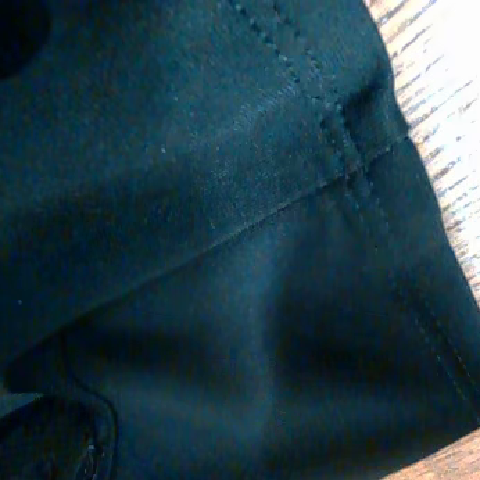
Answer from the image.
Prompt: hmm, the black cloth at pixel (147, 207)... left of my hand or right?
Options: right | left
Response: left

